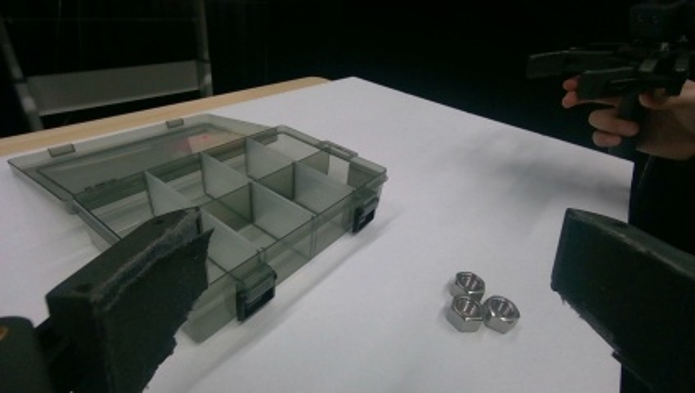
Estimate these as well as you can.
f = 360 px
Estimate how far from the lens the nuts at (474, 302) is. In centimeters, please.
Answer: about 23.7 cm
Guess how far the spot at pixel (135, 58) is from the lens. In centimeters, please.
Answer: about 178.0 cm
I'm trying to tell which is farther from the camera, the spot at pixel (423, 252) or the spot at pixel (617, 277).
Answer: the spot at pixel (423, 252)
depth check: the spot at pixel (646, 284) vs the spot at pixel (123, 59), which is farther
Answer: the spot at pixel (123, 59)
